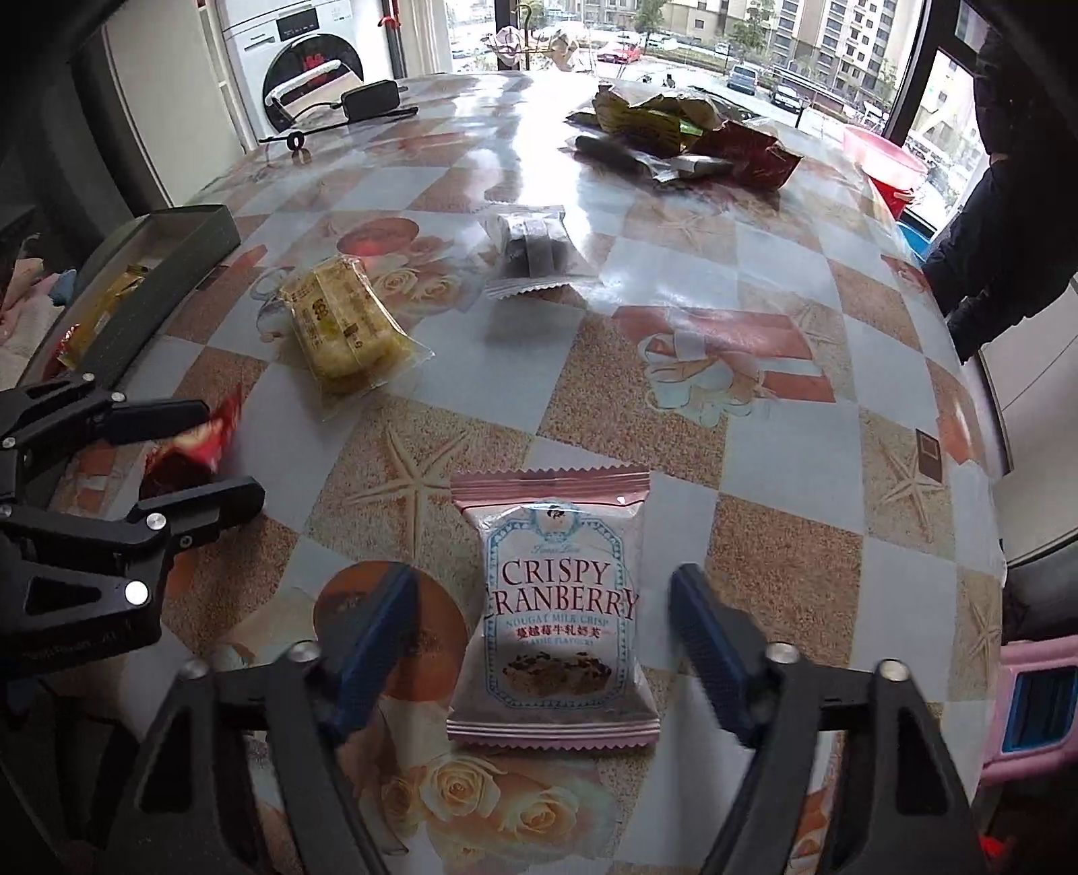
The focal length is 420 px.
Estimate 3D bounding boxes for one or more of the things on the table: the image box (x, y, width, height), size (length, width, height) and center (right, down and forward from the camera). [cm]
pink cranberry snack packet: [447, 466, 213, 282], [7.9, 5.6, 2.2], [0.4, 4.8, 10.4] cm

